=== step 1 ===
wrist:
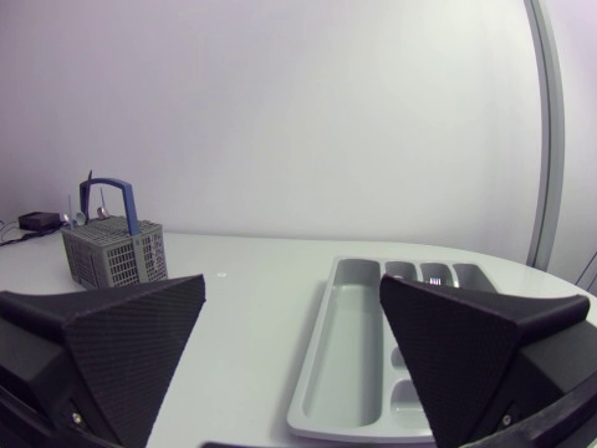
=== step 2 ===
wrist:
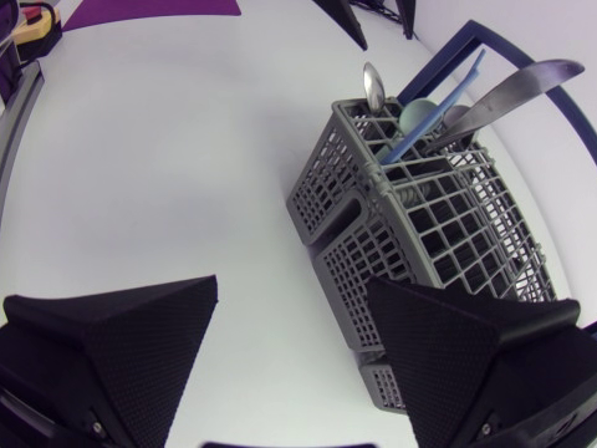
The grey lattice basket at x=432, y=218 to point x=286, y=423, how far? 178 millimeters.
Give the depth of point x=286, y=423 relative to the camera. 176 millimeters.
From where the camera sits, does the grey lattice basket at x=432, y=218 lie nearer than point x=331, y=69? Yes.
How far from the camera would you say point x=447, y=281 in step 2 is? 128 millimeters.
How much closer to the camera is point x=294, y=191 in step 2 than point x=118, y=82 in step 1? 515 millimeters.
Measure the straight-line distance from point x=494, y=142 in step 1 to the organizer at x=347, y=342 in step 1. 751 millimeters.
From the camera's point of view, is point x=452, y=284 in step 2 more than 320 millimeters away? No.
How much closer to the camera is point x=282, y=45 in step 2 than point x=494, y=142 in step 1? 297 millimeters.
